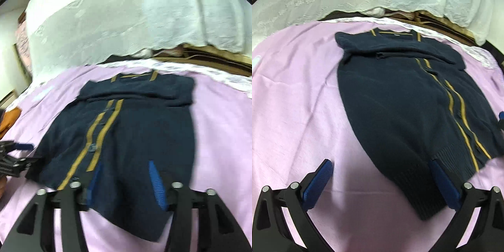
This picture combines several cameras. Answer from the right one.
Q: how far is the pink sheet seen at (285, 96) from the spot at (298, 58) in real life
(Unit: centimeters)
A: 12.2 cm
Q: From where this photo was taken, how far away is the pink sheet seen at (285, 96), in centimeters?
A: 14.9 cm
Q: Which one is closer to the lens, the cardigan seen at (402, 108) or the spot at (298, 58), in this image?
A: the cardigan seen at (402, 108)
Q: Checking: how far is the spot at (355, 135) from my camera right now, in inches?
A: 5.4 in
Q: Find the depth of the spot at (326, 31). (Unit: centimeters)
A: 28.0 cm
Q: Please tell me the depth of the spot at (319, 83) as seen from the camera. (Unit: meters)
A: 0.171 m
